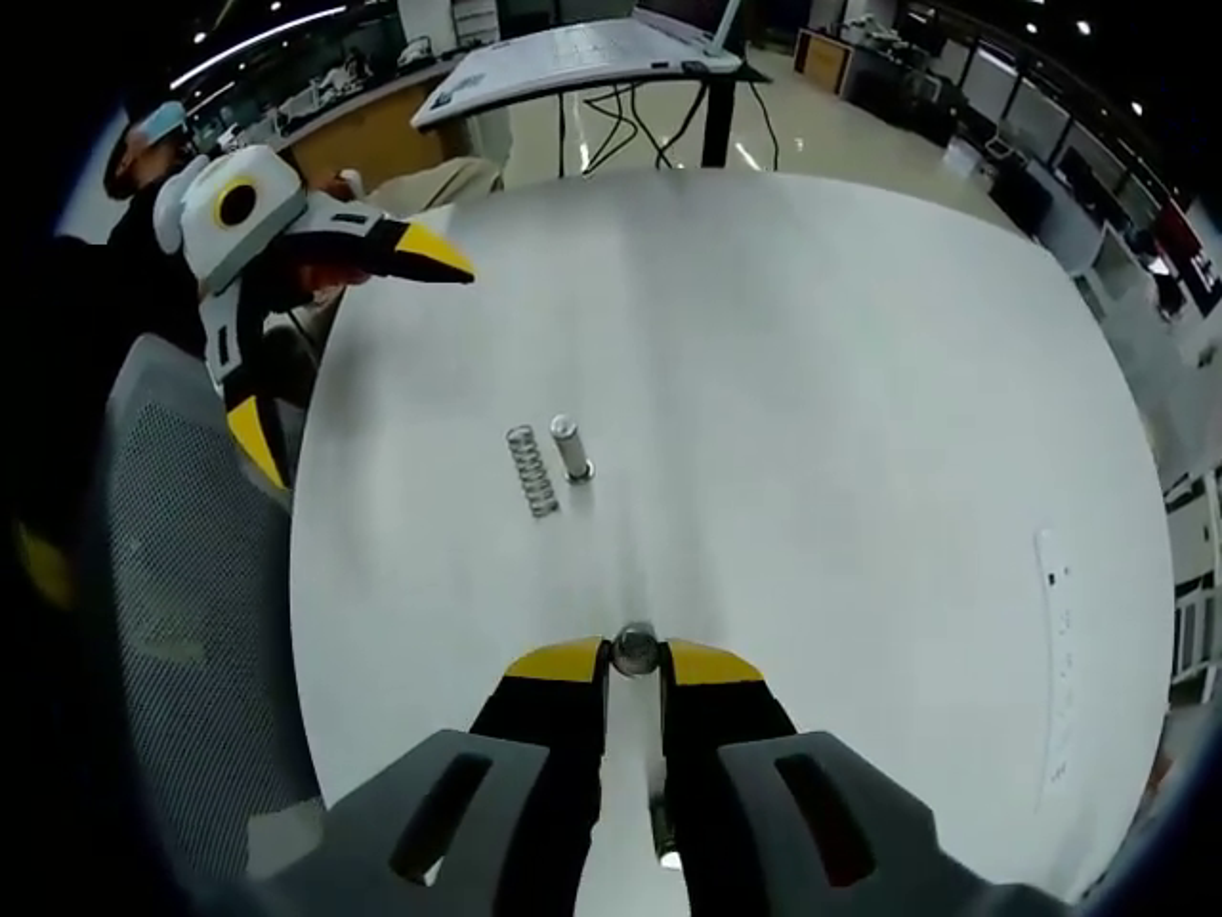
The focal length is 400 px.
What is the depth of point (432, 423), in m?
0.244
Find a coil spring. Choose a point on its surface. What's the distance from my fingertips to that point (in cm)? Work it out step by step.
Where the fingertips would meet: at (638, 652), depth ≈ 12.5 cm
Coil spring: at (524, 447), depth ≈ 23.2 cm
Ahead = object depth - fingertip depth = 23.2 - 12.5 = 10.7 cm
Right of the fingertips ≈ -6.4 cm
Down from the fingertips ≈ -7.3 cm
Distance = √(ahead² + right² + down²) = √(10.7² + (-6.4)² + (-7.3)²) = 14.4 cm
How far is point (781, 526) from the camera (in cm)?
21.6
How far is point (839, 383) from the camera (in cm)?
25.1
